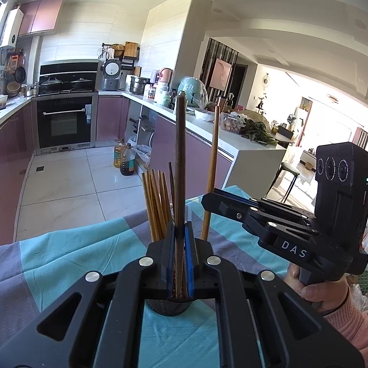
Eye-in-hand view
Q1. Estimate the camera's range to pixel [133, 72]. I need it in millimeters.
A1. about 2270 mm

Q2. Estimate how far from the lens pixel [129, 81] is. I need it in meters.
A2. about 1.869 m

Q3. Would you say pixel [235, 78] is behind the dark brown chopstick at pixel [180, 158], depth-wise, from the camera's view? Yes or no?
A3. yes

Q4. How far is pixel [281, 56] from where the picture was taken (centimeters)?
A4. about 268.7 cm

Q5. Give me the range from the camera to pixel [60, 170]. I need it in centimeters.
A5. about 158.4 cm

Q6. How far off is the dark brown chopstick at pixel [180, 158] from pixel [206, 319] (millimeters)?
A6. about 279 mm

